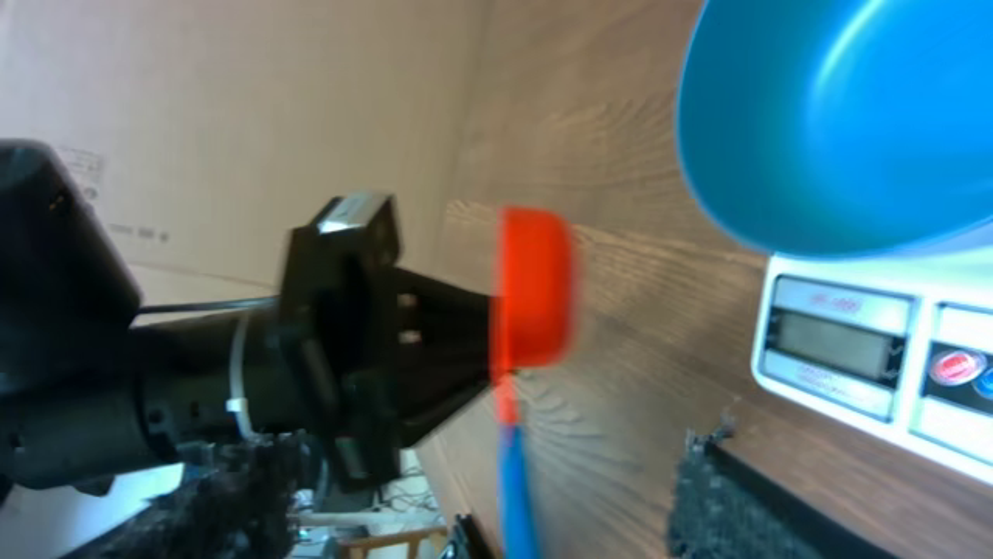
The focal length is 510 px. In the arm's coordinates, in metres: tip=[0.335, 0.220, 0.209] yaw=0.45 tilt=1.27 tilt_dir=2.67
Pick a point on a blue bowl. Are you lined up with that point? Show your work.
Blue bowl: pixel (835, 117)
Going straight down, the gripper lands: right of the image
Offset right in the image ≈ 0.005 m, ignoring height (the point only appears left of the landing spot because of the viewpoint)
Offset up in the image ≈ 0.155 m
Image right, in the arm's axes = (cos(yaw), sin(yaw)) = (cos(0.45), sin(0.45)) = (0.900, 0.435)
Image up, in the arm's axes = (-sin(yaw), cos(yaw)) = (-0.435, 0.900)
Move = offset right × image right + offset up × image up = 0.005 × (0.900, 0.435) + 0.155 × (-0.435, 0.900) = (-0.063, 0.142) m
Goal = tip + move = (0.335, 0.220) + (-0.063, 0.142) = (0.272, 0.362) m
Length of the move = √((-0.063)² + 0.142²) = 0.155 m
Lined up (within 0.02 m)? 0.155 ≥ 0.02, so no
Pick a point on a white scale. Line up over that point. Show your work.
White scale: pixel (874, 351)
Going straight down, the gripper lands: right of the image
Offset right in the image ≈ -0.022 m
Offset up in the image ≈ 0.056 m
Image right, in the arm's axes = (cos(yaw), sin(yaw)) = (cos(0.45), sin(0.45)) = (0.900, 0.435)
Image up, in the arm's axes = (-sin(yaw), cos(yaw)) = (-0.435, 0.900)
Move = offset right × image right + offset up × image up = -0.022 × (0.900, 0.435) + 0.056 × (-0.435, 0.900) = (-0.044, 0.041) m
Goal = tip + move = (0.335, 0.220) + (-0.044, 0.041) = (0.291, 0.261) m
Length of the move = √((-0.044)² + 0.041²) = 0.060 m
Lined up before moving (within 0.02 m)? 0.060 ≥ 0.02, so no
